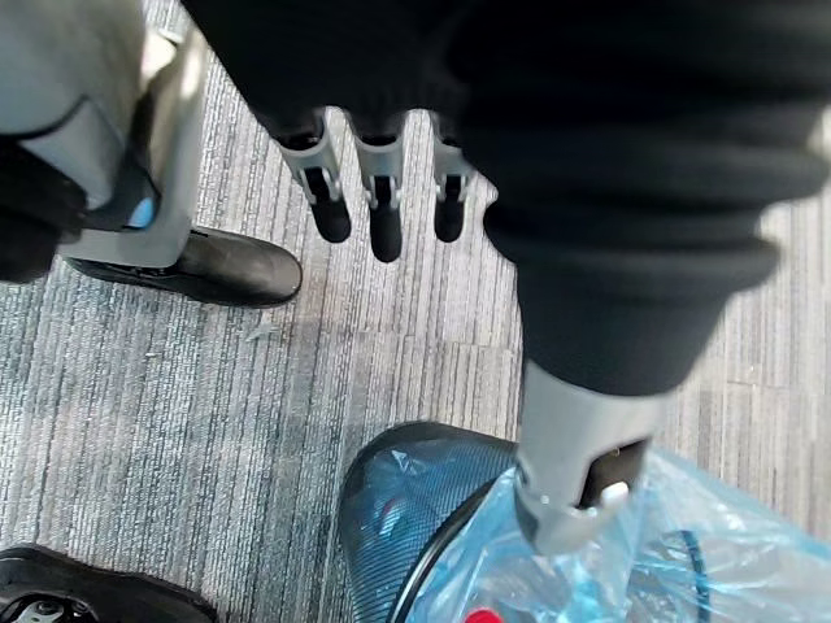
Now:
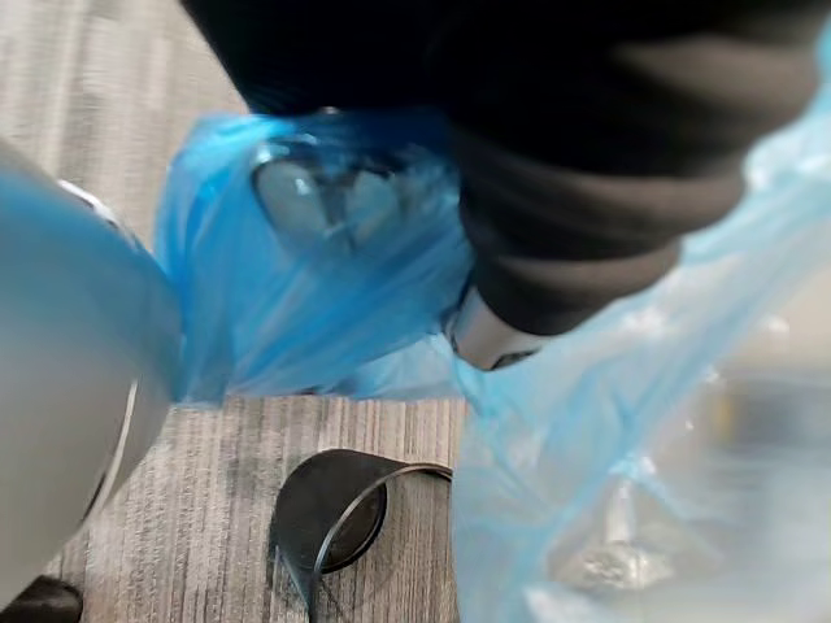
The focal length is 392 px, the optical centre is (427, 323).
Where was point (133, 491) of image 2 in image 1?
[131, 461]
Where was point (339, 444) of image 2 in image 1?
[432, 418]
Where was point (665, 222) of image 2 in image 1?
on the gripper
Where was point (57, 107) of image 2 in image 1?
out of view
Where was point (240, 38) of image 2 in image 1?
on the gripper
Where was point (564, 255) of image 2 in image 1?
on the gripper
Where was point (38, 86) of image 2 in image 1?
out of view
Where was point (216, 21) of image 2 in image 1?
on the gripper
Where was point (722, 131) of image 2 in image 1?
on the gripper
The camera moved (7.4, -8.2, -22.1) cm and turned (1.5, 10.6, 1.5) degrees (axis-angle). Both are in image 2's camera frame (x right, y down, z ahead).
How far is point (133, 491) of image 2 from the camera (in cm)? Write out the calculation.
Match in image 1: (131, 461)
Lens distortion: small
With the camera's turn undone = (131, 461) rotated by (-1.5, -10.6, -1.5) degrees = (-3, 510)
Parallax in x = -3 − 133 = -136 px
Pixels from centre = -3 − 427 = -430 px
Depth = (focal length × move right − pixels from centre × move ahead) / parallax = (392 × 7.4 − (-430) × (-22.1)) / (-136) = (2900.8 − 9503) / (-136) = -6602.2 / (-136) = 48.5 cm
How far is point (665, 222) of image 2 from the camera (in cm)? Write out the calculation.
Match in image 1: it moves with the camera, so can't triangulate
Depth by eye ≈ 5.3 cm
